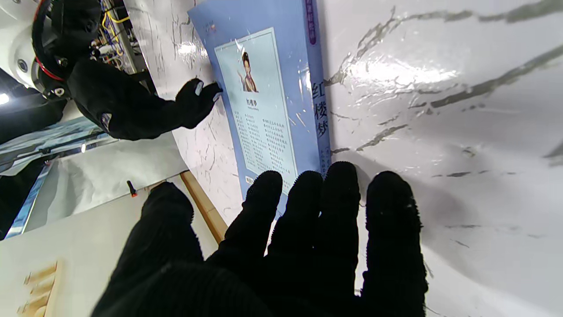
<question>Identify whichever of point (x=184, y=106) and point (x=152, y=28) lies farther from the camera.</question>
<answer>point (x=152, y=28)</answer>
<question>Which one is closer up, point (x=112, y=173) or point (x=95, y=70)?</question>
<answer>point (x=95, y=70)</answer>
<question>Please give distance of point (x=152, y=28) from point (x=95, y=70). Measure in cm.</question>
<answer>around 31.5 centimeters</answer>
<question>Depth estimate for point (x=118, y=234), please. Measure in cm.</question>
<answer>around 90.3 centimeters</answer>
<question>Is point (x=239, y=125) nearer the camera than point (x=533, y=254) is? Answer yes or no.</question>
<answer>no</answer>
